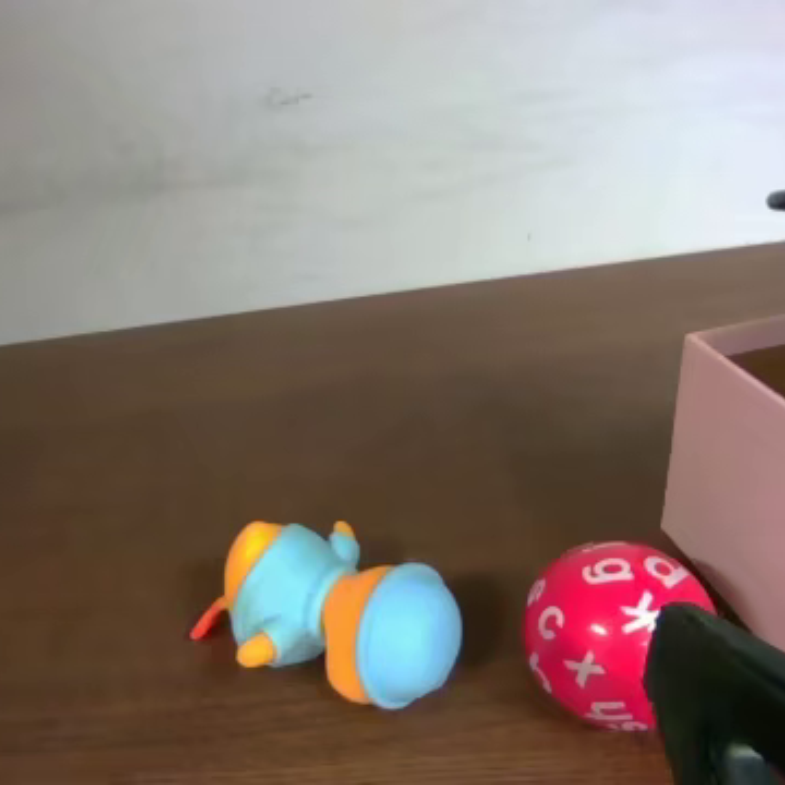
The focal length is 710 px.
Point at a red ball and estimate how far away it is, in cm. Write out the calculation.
Pixel: (600, 592)
Opposite edges: (566, 707), (648, 548)
Size in the image = √((648 − 566)² + (707 − 548)²) = 179 px
True size ≈ 6.2 cm
Depth = focal length × true size / size in the image = 710 × 6.2 / 179 = 24.6 cm
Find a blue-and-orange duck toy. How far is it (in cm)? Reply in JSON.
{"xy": [376, 618], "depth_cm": 25.3}
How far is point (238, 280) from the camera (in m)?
0.615
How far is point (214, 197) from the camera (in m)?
0.582
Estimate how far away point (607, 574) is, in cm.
24.2
